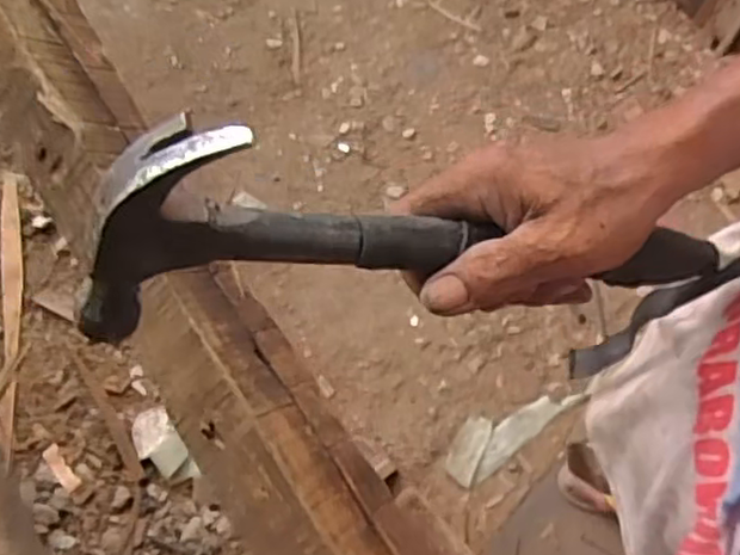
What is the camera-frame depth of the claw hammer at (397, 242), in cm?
36.7
